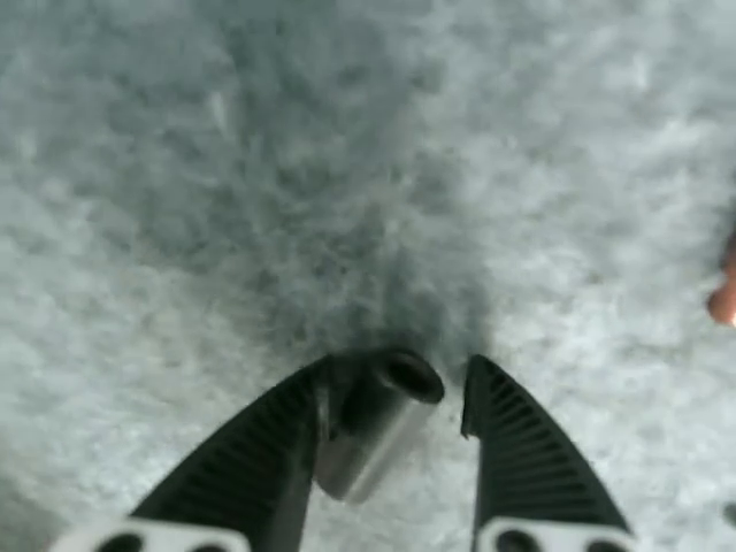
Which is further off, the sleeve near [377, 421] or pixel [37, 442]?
pixel [37, 442]
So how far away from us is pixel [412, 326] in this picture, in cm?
11.4 centimetres
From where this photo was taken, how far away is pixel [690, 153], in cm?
9.7 centimetres
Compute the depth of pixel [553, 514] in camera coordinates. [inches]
3.2 inches
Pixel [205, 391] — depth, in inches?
4.8 inches
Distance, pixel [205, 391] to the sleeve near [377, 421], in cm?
4.3 centimetres
